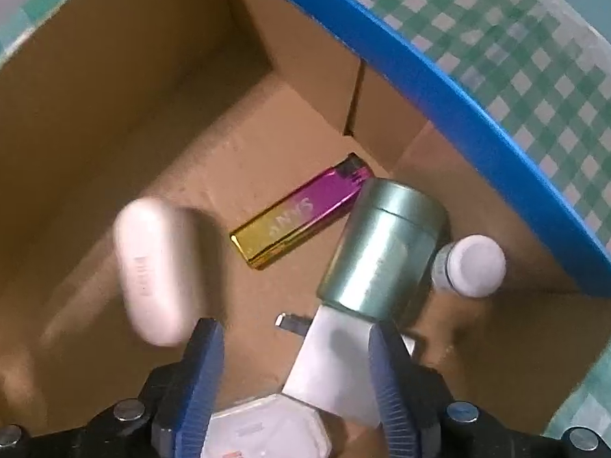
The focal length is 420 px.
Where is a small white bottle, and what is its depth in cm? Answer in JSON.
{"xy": [470, 264], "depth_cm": 16.9}
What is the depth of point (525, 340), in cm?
14.9
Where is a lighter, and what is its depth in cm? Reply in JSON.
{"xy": [302, 211], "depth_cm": 21.4}
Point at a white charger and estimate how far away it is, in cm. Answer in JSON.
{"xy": [337, 371], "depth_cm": 18.6}
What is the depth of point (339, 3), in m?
0.125
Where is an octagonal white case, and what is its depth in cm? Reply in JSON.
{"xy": [265, 447], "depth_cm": 18.9}
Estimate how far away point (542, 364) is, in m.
0.126
